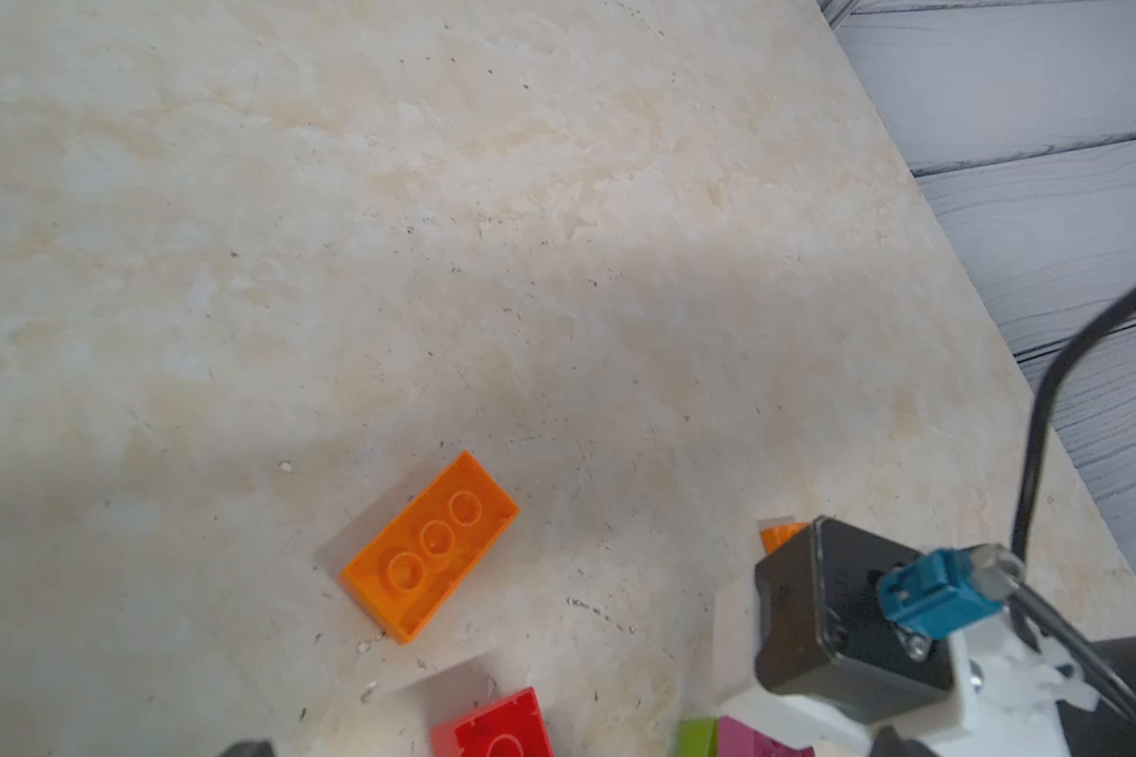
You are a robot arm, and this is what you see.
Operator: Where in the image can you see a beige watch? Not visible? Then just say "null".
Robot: null
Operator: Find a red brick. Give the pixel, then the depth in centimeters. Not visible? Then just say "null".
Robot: (498, 756), 19.9 centimetres
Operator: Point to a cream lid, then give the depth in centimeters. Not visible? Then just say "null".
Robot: null
